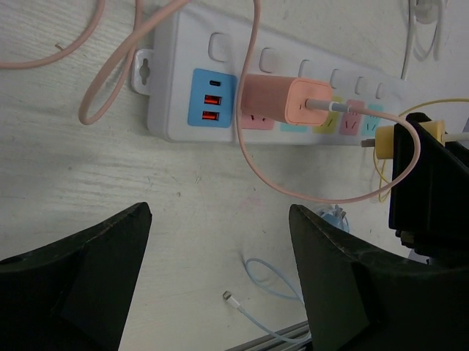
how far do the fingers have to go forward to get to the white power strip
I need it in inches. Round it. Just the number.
3
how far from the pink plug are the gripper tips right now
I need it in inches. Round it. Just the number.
3
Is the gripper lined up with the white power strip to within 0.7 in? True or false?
false
